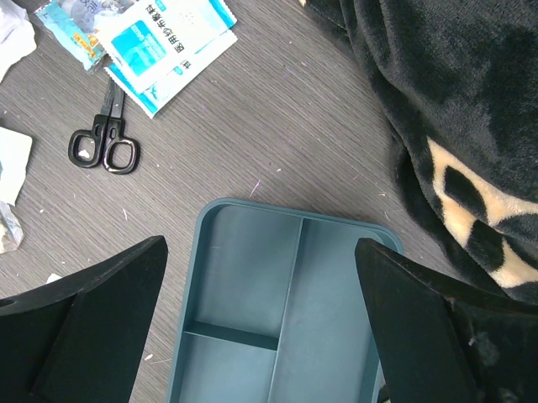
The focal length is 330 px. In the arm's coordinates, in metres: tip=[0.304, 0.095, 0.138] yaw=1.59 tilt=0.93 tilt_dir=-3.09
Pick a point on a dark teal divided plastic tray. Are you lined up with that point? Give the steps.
Dark teal divided plastic tray: pixel (275, 331)
Where the gripper would land if lowered straight down: (267, 235)
Gap right in the picture ≈ 0.006 m
Gap up in the picture ≈ -0.079 m
Picture right, in the arm's axes = (cos(yaw), sin(yaw)) = (cos(1.59), sin(1.59)) = (-0.019, 1.000)
Picture up, in the arm's axes = (-sin(yaw), cos(yaw)) = (-1.000, -0.019)
Move = gap right × picture right + gap up × picture up = 0.006 × (-0.019, 1.000) + (-0.079) × (-1.000, -0.019) = (0.079, 0.008) m
New position = tip + move = (0.304, 0.095) + (0.079, 0.008) = (0.383, 0.103) m
Length of the move = √(0.079² + 0.008²) = 0.079 m
Lined up (within 0.02 m)? 0.079 ≥ 0.02, so no
